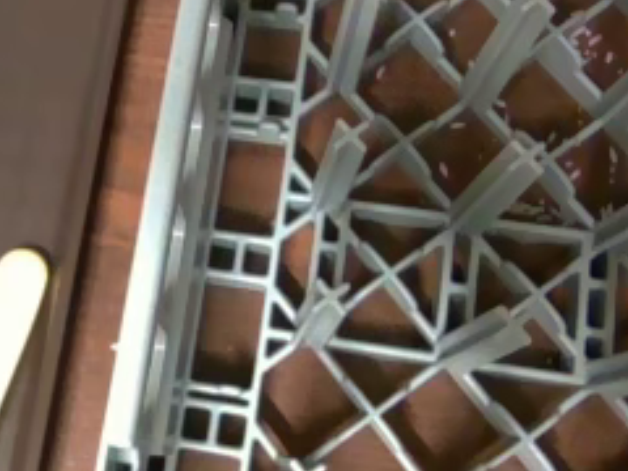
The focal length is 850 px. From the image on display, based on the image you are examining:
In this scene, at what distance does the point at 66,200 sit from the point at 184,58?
0.11m

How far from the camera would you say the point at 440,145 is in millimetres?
366

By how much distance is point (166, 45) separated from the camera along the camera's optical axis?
37.4 cm

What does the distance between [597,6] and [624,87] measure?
0.05m

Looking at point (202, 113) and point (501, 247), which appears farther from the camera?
point (501, 247)

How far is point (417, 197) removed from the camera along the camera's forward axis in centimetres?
35.8

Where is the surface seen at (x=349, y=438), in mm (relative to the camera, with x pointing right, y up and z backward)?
(12, -78, -336)

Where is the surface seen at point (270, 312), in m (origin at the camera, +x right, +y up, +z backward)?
(-0.018, -0.030, -0.338)

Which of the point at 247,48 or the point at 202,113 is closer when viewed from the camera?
the point at 202,113

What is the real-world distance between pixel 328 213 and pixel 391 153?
3.5 centimetres

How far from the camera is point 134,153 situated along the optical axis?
360 mm

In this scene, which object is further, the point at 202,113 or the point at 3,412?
the point at 3,412

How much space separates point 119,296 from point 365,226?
4.06 inches

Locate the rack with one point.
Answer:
(542,181)

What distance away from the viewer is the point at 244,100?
36.5 cm

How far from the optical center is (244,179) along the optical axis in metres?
0.36

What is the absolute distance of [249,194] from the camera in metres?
0.36

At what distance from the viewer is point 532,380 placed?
1.117ft
